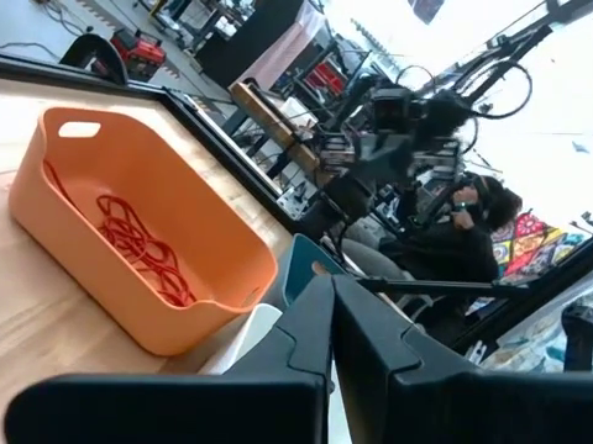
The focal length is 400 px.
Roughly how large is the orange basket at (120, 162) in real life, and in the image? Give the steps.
Real span ≈ 18.0 cm
Edges: (37, 126), (229, 320)
Span in pixels = √((229 - 37)² + (320 - 126)²) = 273 px
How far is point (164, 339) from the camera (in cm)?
28.6
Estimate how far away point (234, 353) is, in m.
0.241
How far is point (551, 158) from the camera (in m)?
3.856
